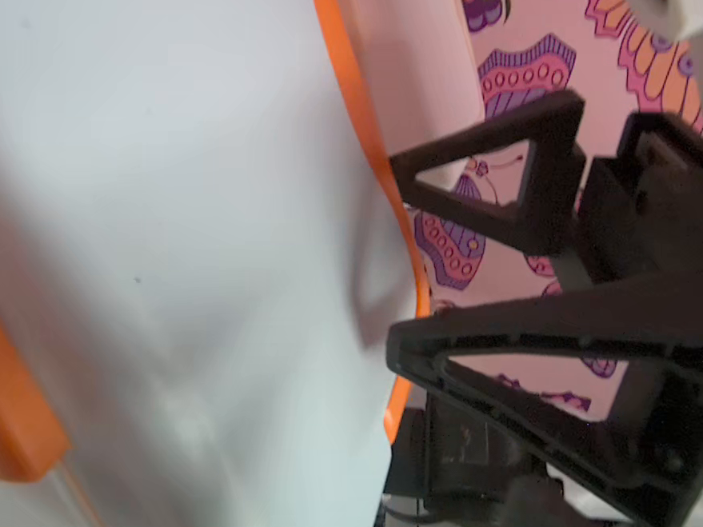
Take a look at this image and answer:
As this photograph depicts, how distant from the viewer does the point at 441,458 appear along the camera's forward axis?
0.417 meters

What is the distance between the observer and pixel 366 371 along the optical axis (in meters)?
0.179

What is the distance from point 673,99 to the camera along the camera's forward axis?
1.929 ft

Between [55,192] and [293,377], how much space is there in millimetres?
75

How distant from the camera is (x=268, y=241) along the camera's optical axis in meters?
0.122

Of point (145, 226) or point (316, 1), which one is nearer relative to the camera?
point (145, 226)

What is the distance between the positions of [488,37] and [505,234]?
1.417ft

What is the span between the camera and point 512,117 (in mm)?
224

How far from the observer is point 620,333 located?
141 millimetres

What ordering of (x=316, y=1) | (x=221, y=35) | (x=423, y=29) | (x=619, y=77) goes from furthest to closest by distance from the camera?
(x=619, y=77)
(x=423, y=29)
(x=316, y=1)
(x=221, y=35)

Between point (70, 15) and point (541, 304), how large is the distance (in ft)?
0.415

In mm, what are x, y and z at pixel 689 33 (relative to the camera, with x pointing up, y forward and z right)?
(52, 142, 79)

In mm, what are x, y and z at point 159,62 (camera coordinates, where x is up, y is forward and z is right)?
(34, 89, -34)

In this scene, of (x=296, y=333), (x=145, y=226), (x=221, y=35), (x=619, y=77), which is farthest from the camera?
(x=619, y=77)

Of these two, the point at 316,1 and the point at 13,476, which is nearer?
the point at 13,476

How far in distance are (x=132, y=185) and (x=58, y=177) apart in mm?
13

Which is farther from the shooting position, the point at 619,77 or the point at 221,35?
the point at 619,77

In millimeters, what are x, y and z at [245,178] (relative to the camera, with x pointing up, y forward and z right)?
(17, 113, -24)

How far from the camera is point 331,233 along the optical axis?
15.8cm

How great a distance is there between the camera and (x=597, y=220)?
0.230 meters

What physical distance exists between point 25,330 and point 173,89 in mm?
47

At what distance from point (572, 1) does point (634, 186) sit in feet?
1.464

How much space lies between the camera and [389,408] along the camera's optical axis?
7.70 inches
